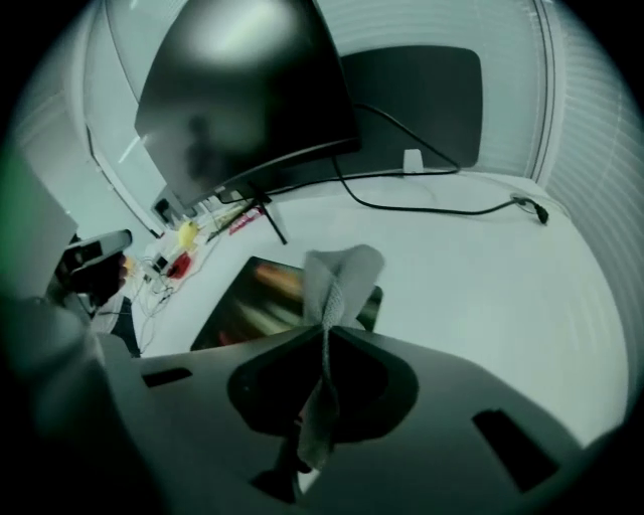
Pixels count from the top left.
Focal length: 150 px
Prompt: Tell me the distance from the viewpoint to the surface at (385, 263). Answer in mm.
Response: 175

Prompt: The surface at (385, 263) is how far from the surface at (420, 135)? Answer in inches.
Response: 10.5

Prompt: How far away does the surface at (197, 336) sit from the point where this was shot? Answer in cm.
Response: 18.9

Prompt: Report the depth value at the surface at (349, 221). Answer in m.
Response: 0.244

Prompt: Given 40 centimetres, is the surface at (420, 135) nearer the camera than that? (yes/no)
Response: yes

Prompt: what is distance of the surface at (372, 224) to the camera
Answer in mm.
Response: 222

